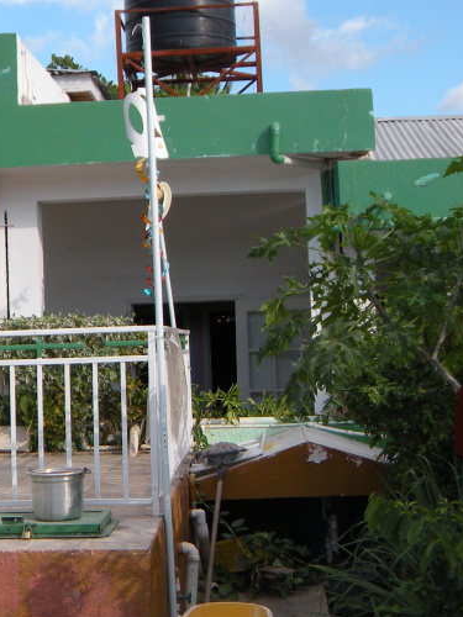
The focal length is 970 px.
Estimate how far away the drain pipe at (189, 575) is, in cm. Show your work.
Endpoints: (188, 542), (195, 605)
True span ≈ 34.1 cm
Span in pixels = √((195 - 188)² + (605 - 542)²) = 63 px
Depth = focal length × true span / span in pixels = 970 × 34.1 / 63 = 525.0 cm
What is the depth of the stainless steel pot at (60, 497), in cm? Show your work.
Endpoints: (26, 472), (86, 472)
True span ≈ 28.9 cm
Span in pixels = 86 - 26 = 60 px
Depth = focal length × true span / span in pixels = 970 × 28.9 / 60 = 467.2 cm
